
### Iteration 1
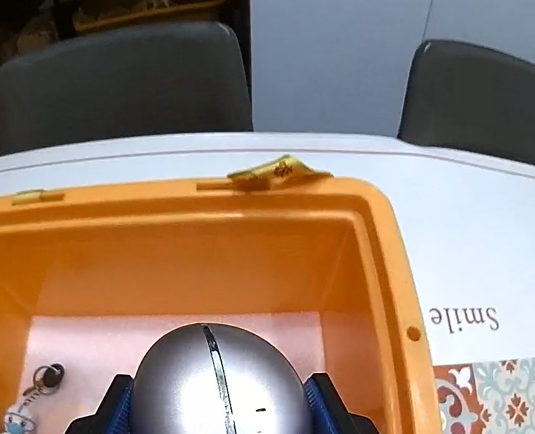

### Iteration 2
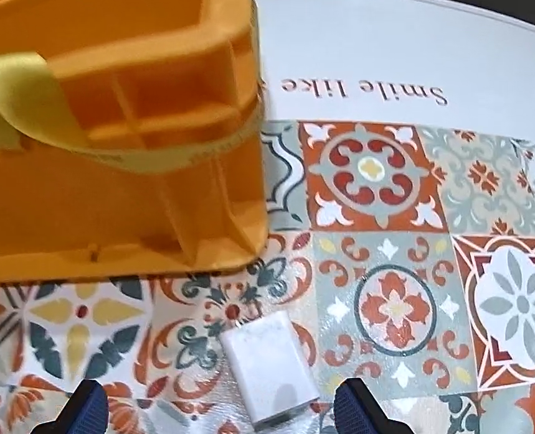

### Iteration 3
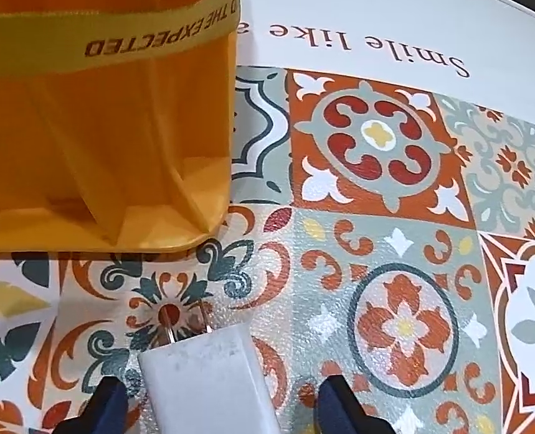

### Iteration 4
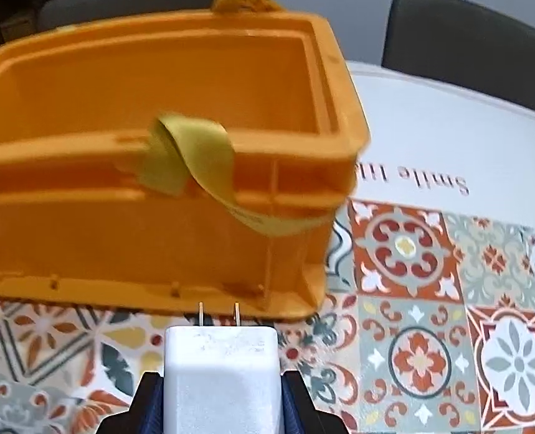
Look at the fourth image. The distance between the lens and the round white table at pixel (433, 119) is 18.0 inches.

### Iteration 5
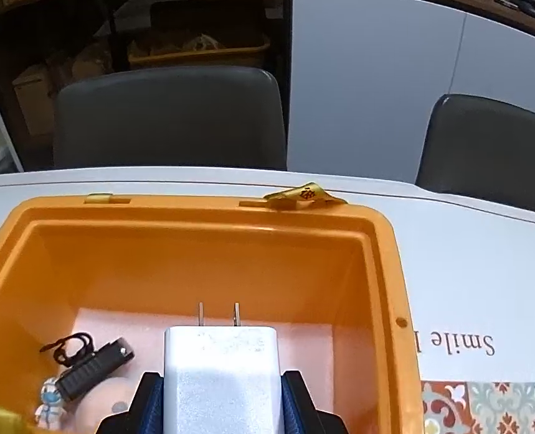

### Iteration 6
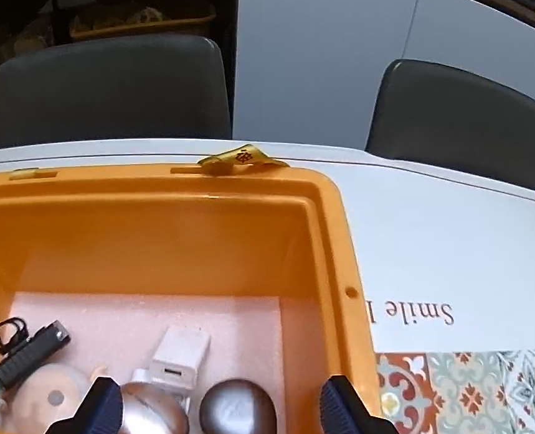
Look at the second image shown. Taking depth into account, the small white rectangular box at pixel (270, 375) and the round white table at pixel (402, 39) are 14.5 inches apart.
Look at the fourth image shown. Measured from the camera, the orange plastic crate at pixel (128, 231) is 8.0 inches away.
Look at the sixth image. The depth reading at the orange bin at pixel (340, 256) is 8.2 inches.
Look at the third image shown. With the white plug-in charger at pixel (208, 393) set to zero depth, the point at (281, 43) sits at 5.2 inches.
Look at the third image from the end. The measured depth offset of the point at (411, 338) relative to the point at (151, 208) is 2.8 inches.
